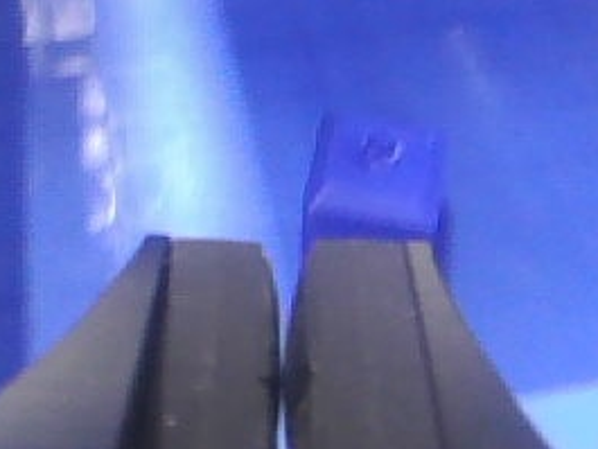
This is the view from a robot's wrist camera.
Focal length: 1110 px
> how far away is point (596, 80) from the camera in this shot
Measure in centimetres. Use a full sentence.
The range from the camera to point (596, 80) is 51.5 cm.
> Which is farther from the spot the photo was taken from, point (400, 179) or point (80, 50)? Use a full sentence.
Of point (400, 179) and point (80, 50), the one sitting further away is point (80, 50).
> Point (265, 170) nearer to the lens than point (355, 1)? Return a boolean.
true
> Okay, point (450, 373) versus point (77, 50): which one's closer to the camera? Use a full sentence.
Looking at point (450, 373) and point (77, 50), the camera sits closer to point (450, 373).
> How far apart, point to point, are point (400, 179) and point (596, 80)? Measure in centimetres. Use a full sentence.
Going straight from point (400, 179) to point (596, 80) covers 17.9 cm.
